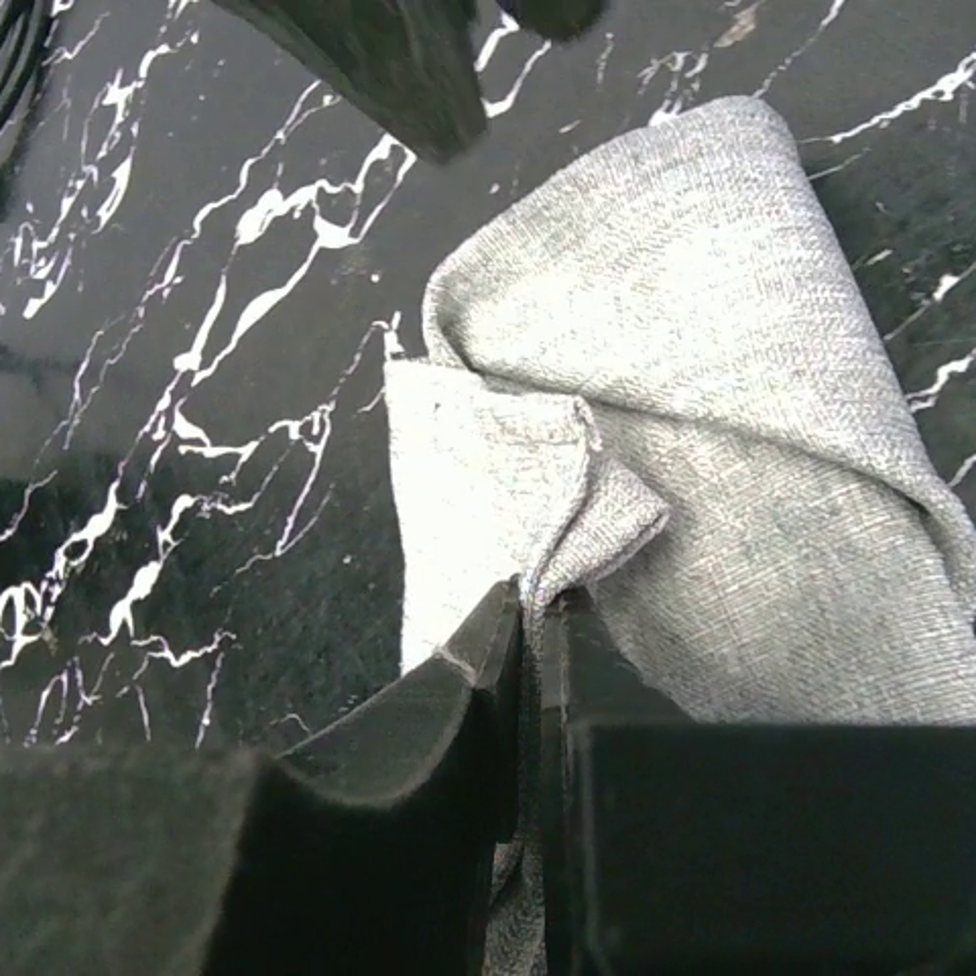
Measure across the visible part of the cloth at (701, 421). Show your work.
True size ≈ 8.8 cm
Opposite edges: (391, 441), (904, 408)
Apparent size = √((904 − 391)² + (441 − 408)²) = 514 px
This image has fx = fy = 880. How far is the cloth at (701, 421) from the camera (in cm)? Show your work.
Depth = focal length × true size / apparent size = 880 × 8.8 / 514 = 15.1 cm
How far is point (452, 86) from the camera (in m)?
0.101
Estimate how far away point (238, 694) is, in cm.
22.7
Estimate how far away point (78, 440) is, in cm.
29.3
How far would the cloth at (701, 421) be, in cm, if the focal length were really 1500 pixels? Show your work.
Depth = focal length × true size / apparent size = 1500 × 8.8 / 514 = 25.7 cm
